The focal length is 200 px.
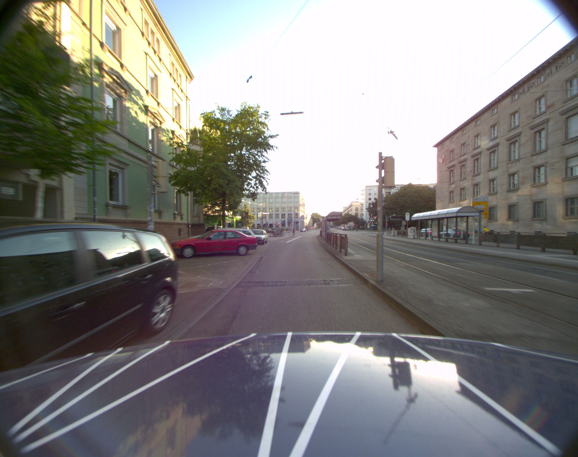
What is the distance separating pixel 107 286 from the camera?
2.46 m

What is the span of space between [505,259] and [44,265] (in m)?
14.7

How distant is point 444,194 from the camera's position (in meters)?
43.9

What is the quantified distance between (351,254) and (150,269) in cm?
989

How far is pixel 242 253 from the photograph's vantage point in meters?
11.1

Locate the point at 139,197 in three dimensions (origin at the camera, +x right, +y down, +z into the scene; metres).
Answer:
(-9.26, -2.03, 12.45)

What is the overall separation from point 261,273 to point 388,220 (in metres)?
74.8

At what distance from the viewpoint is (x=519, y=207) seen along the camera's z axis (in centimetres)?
2671

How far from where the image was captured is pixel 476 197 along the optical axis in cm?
3427

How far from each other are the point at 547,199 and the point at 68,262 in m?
38.5

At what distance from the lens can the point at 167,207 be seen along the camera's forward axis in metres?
15.7

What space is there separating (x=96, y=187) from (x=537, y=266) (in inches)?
764

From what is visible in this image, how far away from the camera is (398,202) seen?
2939 inches

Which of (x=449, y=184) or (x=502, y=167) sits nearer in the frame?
(x=502, y=167)

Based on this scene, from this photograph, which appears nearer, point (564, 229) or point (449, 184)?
point (564, 229)

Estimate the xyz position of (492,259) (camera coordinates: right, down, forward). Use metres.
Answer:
(10.26, 1.43, 10.30)

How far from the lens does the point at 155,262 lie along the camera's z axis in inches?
123

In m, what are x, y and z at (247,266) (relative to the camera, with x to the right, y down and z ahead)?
(-1.82, 1.53, 8.61)

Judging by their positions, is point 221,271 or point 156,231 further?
point 156,231

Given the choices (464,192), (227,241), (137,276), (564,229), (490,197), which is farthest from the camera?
(464,192)

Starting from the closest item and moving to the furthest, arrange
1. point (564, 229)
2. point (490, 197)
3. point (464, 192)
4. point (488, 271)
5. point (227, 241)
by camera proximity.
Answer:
point (488, 271), point (227, 241), point (564, 229), point (490, 197), point (464, 192)

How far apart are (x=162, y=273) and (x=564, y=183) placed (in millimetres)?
36760

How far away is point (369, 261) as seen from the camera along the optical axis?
9089 mm
